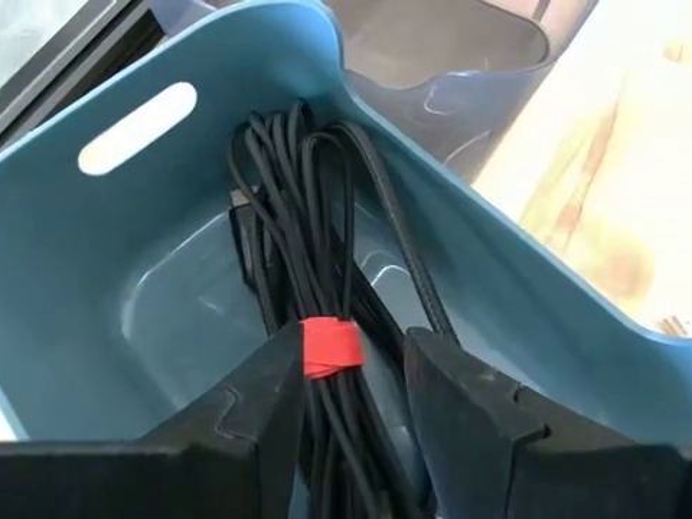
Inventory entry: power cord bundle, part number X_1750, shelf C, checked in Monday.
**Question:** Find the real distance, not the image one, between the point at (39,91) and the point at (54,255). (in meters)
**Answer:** Roughly 0.14 m.

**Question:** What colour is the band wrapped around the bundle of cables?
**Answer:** Bright red

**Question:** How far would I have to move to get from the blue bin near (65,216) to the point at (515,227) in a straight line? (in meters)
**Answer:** Roughly 0.16 m.

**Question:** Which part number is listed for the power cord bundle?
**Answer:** X_1750

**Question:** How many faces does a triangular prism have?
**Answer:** Five faces

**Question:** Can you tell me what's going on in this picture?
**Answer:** Two dark gripper fingers are positioned around a bundle of black cables, held together by a red band, inside a blue plastic bin.

